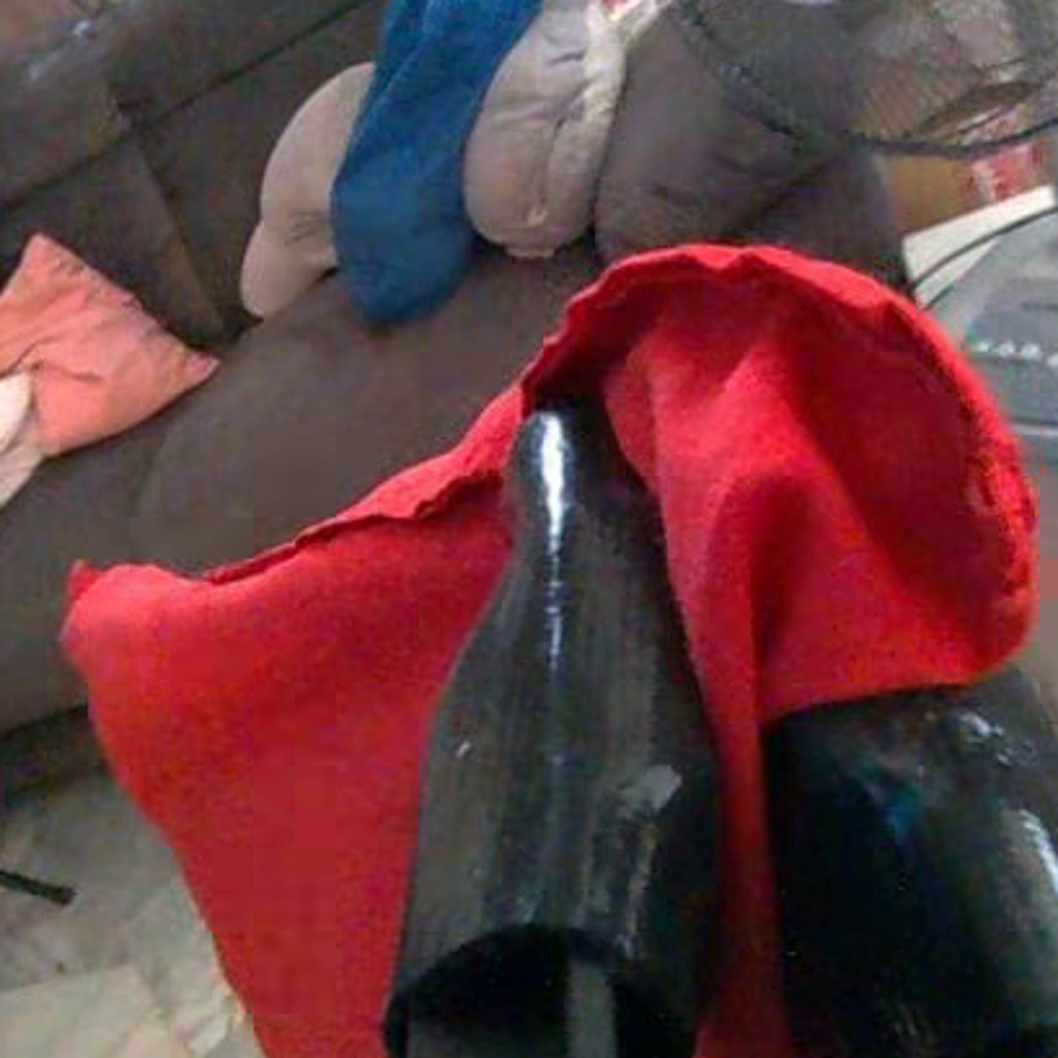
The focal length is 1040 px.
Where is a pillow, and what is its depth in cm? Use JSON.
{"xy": [541, 133], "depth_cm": 103.8}
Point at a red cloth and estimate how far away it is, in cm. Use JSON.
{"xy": [818, 443], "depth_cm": 6.4}
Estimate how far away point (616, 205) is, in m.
0.974
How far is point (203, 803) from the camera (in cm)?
12.8
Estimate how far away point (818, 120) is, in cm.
66.4
